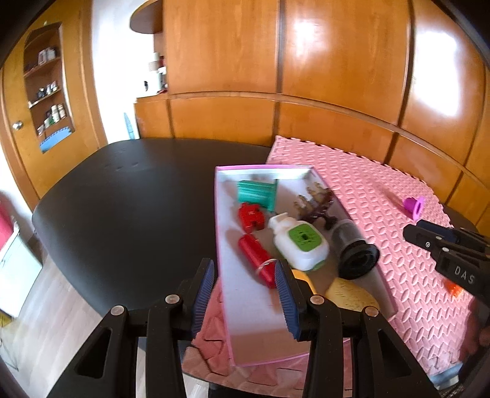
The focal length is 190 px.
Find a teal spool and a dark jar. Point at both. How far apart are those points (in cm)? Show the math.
Teal spool: at (257, 191), depth ≈ 27.0 cm
Dark jar: at (355, 248), depth ≈ 18.3 cm
Offset across the image ≈ 12.7 cm
Depth offset = 27.0 - 18.3 = 8.7 cm
Total distance = √(offset across the image² + depth offset²) = √(12.7² + 8.7²) = 15.4 cm
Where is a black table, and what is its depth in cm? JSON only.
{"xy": [122, 199], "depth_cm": 37.0}
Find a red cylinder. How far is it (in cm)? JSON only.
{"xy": [255, 255], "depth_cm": 20.5}
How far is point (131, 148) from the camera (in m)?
0.591
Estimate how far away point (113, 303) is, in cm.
20.1
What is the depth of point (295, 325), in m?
0.068
